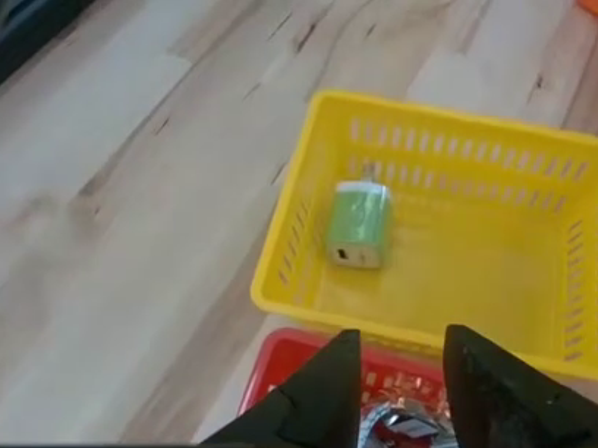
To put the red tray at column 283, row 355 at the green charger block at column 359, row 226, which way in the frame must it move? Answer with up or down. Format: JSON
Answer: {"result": "up"}
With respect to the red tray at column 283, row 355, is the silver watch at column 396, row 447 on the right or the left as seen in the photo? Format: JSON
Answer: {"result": "right"}
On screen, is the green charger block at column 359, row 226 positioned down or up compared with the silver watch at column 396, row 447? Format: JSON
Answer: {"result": "up"}
